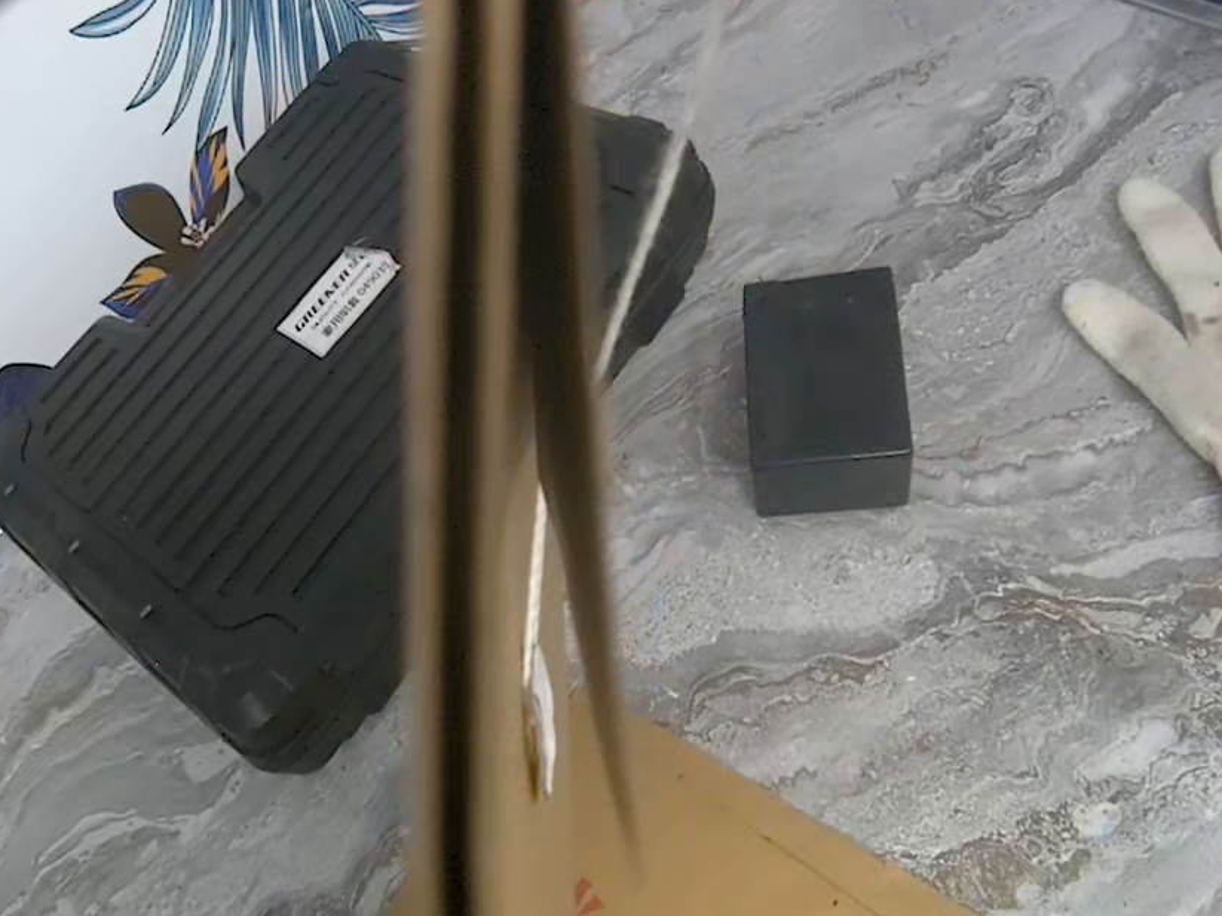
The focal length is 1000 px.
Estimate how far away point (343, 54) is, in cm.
63.0
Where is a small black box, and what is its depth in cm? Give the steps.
Pixel: (827, 410)
Edge pixels: (817, 276), (835, 510)
Size in the image = sqrt((835 - 817)^2 + (510 - 276)^2) = 235 px
True size: about 10.9 cm
Depth = focal length * true size / size in the image = 1000 * 10.9 / 235 = 46.4 cm
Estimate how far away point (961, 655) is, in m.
0.429
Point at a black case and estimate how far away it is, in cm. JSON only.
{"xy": [184, 478], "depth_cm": 50.0}
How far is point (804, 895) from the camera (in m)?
0.401
